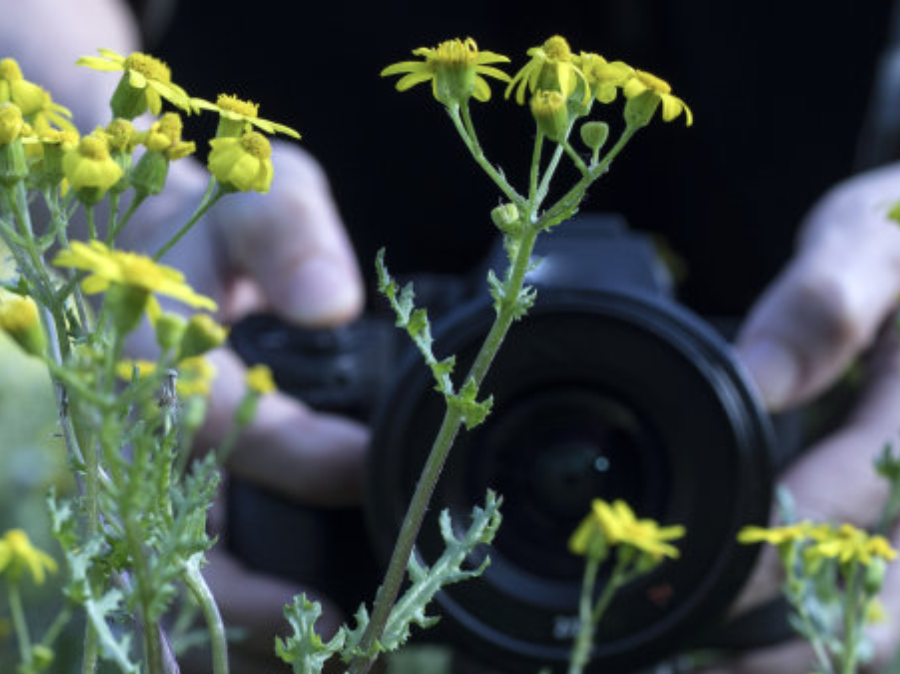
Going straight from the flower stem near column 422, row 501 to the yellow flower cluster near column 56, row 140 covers 8.4 centimetres.
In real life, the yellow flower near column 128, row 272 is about 2.4 centimetres long.
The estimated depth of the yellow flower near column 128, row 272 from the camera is 31.7 centimetres.
